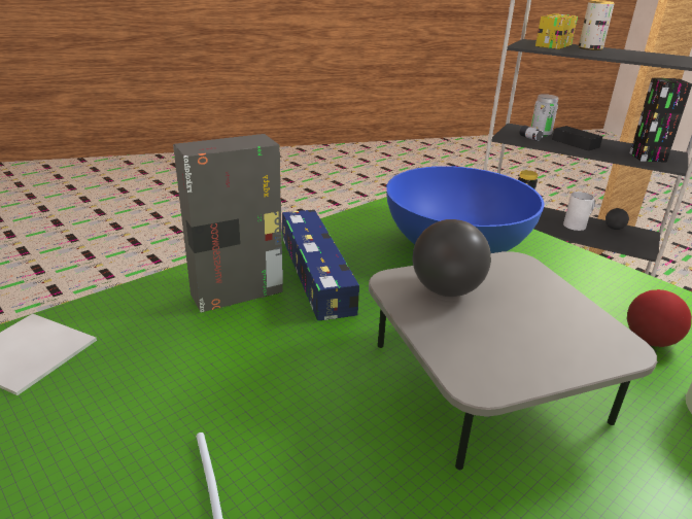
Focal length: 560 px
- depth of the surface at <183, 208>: 55 cm
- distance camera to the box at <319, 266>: 60 cm
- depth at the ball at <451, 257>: 45 cm
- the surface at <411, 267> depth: 53 cm
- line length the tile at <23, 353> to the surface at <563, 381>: 46 cm
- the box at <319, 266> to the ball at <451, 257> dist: 19 cm
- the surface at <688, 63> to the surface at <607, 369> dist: 133 cm
